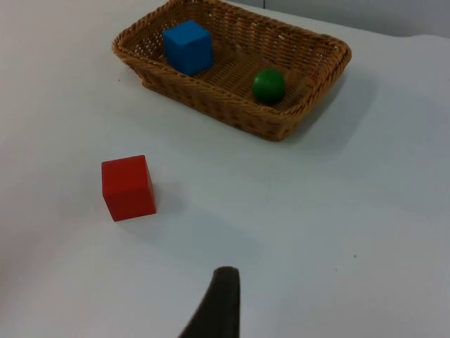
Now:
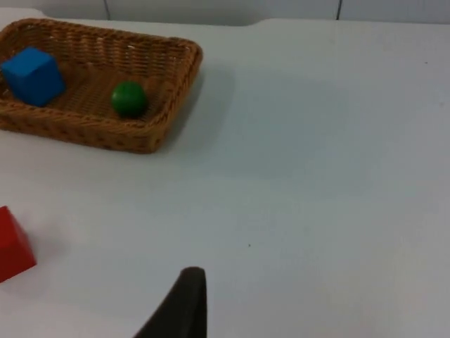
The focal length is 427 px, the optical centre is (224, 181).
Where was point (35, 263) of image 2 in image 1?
[155, 212]
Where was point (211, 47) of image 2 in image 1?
[359, 52]
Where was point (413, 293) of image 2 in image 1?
out of view
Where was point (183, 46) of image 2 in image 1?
[333, 45]
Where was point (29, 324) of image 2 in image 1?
[139, 263]
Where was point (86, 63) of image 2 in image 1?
[235, 45]
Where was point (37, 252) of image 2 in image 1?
[159, 203]
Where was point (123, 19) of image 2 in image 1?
[277, 10]
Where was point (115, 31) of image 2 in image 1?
[270, 19]
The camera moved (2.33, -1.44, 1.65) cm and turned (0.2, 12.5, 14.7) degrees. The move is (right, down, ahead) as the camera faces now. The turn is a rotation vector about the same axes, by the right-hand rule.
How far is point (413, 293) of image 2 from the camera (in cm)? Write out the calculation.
In image 1: out of view, so can't triangulate
Estimated depth ≈ 40.0 cm
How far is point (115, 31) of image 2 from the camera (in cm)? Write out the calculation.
In image 1: (270, 19)
Lens distortion: small
With the camera's turn undone = (270, 19) rotated by (-0.2, -12.5, -14.7) degrees = (134, 25)
Parallax in x = 134 − 115 = 19 px
Pixels from centre = 134 − 224 = -90 px
Depth = (focal length × move right − pixels from centre × move ahead) / parallax = (427 × 2.33 − (-90) × 1.65) / 19 = (994.91 − (-148.5)) / 19 = 1143.41 / 19 = 60.2 cm
